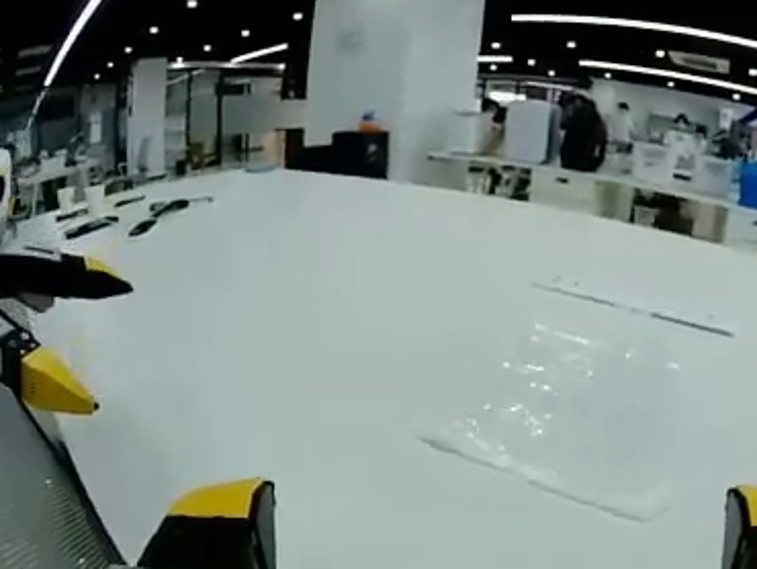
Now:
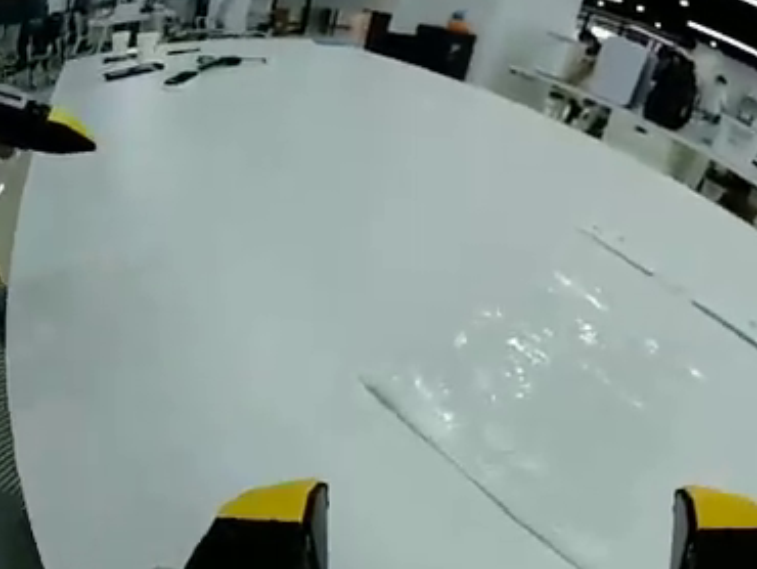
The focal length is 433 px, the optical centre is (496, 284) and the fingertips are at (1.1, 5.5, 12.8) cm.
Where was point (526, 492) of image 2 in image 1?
[584, 482]
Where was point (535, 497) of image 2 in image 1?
[593, 484]
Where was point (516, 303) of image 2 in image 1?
[512, 356]
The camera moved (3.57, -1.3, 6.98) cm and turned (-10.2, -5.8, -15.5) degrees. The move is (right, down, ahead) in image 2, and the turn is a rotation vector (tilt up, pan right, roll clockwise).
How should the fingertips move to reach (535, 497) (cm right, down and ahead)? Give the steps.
Same point in image 1: (593, 484)
Lens distortion: large, but it has little effect on this depth
With the camera's turn undone = (593, 484) rotated by (10.2, 5.8, 15.5) degrees = (587, 424)
Parallax in y = 424 − 497 = -73 px
Pixels from centre = 424 − 284 = 140 px
Depth = (focal length × move down − pixels from centre × move ahead) / parallax = (433 × (-1.3) − 140 × 6.98) / (-73) = (-562.9 − 977.2) / (-73) = -1540.1 / (-73) = 21.1 cm
Right of the camera ≈ 2.1 cm
Down from the camera ≈ 11.4 cm
From the fingertips = (right, down, depth) − fingertips = (2.1, 11.4, 21.1) − (1.1, 5.5, 12.8) = (1.0, 5.9, 8.3) cm
Would closing now pinch that exact spot? no
